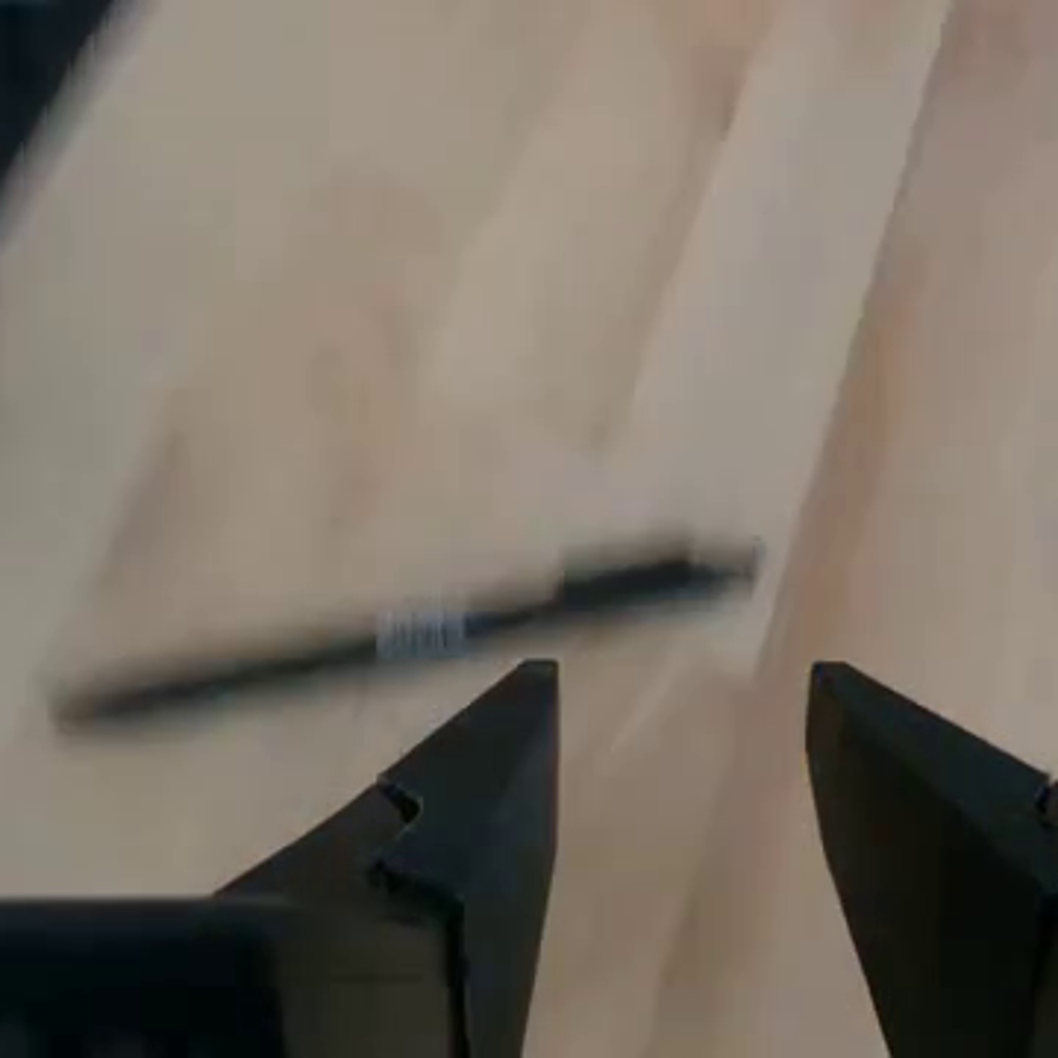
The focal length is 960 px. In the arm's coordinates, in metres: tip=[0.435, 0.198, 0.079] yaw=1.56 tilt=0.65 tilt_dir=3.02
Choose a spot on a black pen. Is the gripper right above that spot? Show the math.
Black pen: at (665, 574)
Where the gripper would land: (621, 753)
Error right in the image ≈ 0.009 m
Error up in the image ≈ 0.036 m
Image right, in the arm's axes = (cos(yaw), sin(yaw)) = (cos(1.56), sin(1.56)) = (0.011, 1.000)
Image up, in the arm's axes = (-sin(yaw), cos(yaw)) = (-1.000, 0.011)
Move = error right × image right + error up × image up = 0.009 × (0.011, 1.000) + 0.036 × (-1.000, 0.011) = (-0.036, 0.009) m
New position = tip + move = (0.435, 0.198) + (-0.036, 0.009) = (0.399, 0.207) m
Distance to move = √((-0.036)² + 0.009²) = 0.037 m
Lined up (within 0.02 m)? 0.037 ≥ 0.02, so no
